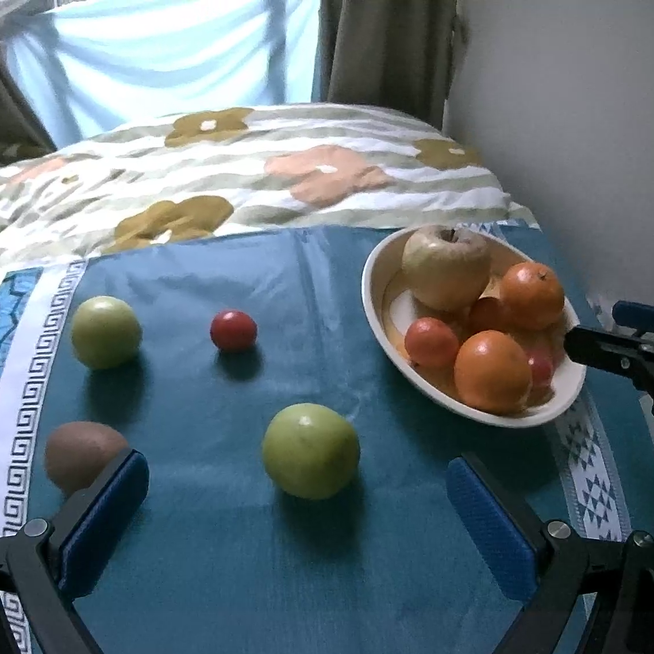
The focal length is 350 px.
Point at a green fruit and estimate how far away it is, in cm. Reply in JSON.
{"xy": [308, 445], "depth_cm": 17.1}
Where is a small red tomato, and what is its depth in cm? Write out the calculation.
Location: (232, 330)
Edge pixels: (210, 331), (257, 331)
Span in the image = 257 − 210 = 47 px
Real span ≈ 3.3 cm
Distance from the camera = focal length × real span / span in the image = 350 × 3.3 / 47 = 24.6 cm
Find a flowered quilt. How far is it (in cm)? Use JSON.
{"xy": [242, 169], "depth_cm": 74.3}
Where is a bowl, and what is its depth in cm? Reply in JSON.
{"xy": [388, 302], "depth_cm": 27.7}
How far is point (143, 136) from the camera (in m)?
0.902
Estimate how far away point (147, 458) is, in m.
0.210
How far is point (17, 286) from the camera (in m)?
0.300
